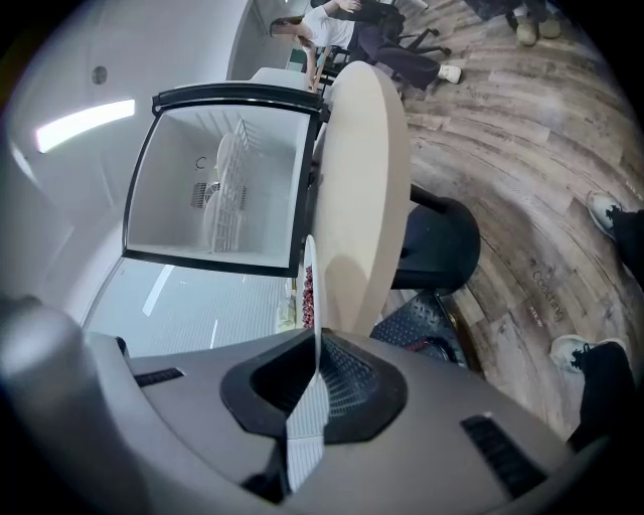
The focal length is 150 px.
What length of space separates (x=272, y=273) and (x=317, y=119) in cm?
38.8

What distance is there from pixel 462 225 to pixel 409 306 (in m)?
0.482

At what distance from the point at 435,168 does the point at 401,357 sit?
1.093 meters

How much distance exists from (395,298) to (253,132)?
1.183 m

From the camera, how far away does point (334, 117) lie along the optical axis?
25.9 cm

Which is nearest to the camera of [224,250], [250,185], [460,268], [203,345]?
[224,250]

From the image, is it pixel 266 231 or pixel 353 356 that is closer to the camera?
pixel 353 356

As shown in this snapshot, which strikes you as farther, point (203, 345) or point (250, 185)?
point (203, 345)

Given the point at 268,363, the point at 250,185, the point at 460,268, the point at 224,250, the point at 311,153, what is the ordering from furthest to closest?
the point at 460,268 → the point at 250,185 → the point at 224,250 → the point at 311,153 → the point at 268,363

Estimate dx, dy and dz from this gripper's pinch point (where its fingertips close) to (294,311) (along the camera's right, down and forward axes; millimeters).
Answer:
(-85, 133, 384)

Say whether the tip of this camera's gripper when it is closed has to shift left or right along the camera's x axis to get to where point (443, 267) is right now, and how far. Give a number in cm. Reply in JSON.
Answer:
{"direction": "right", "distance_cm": 63.6}

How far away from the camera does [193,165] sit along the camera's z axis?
0.398m

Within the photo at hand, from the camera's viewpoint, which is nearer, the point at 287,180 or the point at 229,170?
the point at 229,170

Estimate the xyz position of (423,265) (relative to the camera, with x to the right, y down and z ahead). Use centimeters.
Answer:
(59.3, 5.3, 79.5)

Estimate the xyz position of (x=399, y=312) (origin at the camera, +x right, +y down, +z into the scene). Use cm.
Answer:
(42.5, 30.6, 74.7)

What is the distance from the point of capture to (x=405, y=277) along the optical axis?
0.503 metres

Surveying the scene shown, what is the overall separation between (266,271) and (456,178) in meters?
0.986

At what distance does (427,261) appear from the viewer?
2.531 ft

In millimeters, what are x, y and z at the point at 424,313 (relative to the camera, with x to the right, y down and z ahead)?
(471, 264, 601)

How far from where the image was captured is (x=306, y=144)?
0.993 feet

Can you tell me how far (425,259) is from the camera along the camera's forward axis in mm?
785

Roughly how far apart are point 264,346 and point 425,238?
0.978 m

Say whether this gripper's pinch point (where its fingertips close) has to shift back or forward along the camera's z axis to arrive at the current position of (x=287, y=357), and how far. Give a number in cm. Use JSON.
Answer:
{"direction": "back", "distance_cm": 3.3}

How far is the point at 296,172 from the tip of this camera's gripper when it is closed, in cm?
32.5

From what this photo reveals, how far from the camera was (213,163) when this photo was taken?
16.58 inches

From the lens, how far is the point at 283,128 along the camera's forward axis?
335 millimetres

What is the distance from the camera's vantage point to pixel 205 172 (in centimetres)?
41.8
